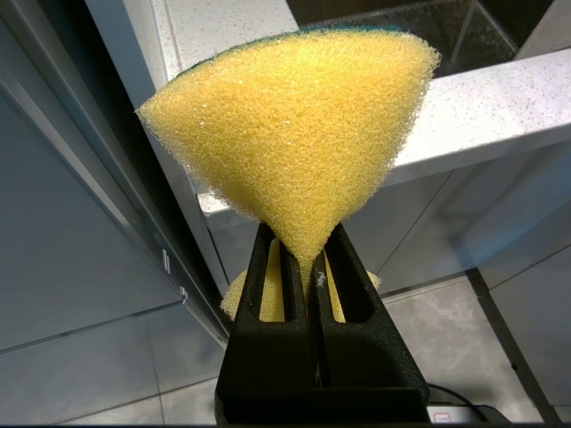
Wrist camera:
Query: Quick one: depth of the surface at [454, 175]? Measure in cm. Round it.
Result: 48 cm
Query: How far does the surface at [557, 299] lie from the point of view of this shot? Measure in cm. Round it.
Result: 88 cm
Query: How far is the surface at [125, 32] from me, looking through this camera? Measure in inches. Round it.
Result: 8 in
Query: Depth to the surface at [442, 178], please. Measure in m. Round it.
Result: 0.48 m
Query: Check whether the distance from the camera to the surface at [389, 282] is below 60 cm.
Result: no
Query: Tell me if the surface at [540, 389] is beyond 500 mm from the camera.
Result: yes
